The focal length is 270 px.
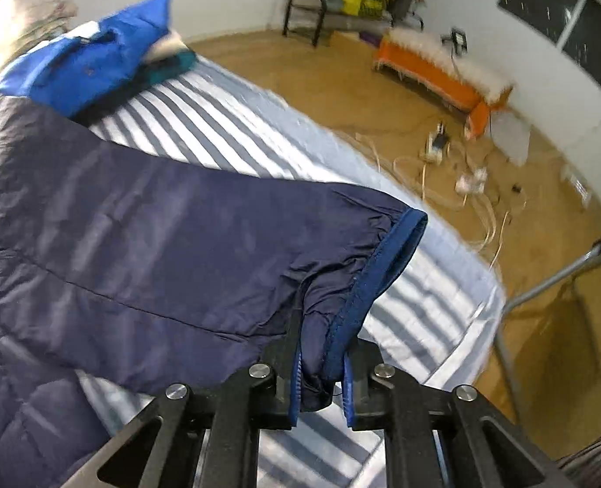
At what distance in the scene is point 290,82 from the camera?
43.25 inches

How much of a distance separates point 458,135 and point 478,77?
1.323 ft

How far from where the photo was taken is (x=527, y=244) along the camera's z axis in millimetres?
718

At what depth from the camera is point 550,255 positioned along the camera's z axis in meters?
0.729

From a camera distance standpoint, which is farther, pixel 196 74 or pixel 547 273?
pixel 547 273

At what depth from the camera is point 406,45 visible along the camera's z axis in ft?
3.619

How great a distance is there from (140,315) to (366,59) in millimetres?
1779

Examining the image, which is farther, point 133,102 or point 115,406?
point 133,102

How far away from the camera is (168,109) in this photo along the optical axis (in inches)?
11.11

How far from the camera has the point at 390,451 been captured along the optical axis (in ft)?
0.144

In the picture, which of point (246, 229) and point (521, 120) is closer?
point (246, 229)

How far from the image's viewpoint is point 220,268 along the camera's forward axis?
0.564 feet

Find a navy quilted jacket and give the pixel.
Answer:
(26, 368)

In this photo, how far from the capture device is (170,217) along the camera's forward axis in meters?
0.187

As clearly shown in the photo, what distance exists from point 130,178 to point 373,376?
0.240 m

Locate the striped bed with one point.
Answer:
(249,136)

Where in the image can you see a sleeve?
[214, 254]

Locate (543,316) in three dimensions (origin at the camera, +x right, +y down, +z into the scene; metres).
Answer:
(0.725, 0.215, 0.535)

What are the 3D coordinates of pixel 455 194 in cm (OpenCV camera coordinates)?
(52.6, -17.5, 80.1)

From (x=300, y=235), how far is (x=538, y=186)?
146.4 centimetres
